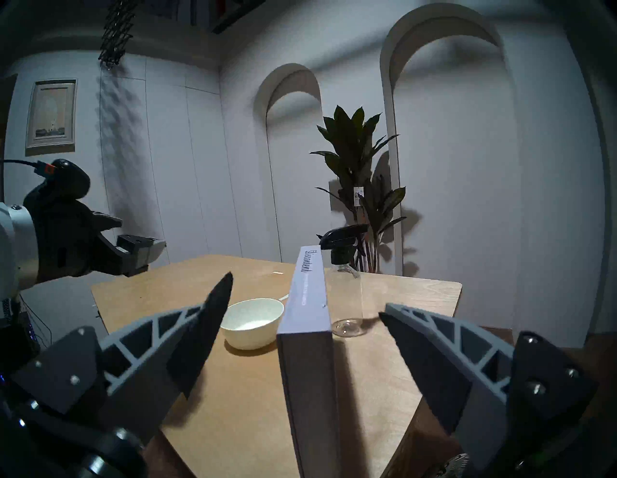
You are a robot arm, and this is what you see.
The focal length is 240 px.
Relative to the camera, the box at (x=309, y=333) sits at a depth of 123 mm.
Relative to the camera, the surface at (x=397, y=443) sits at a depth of 191 mm.
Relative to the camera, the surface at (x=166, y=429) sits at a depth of 222 mm.
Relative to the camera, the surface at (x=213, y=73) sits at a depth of 2284 mm.
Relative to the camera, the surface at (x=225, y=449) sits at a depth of 202 mm.
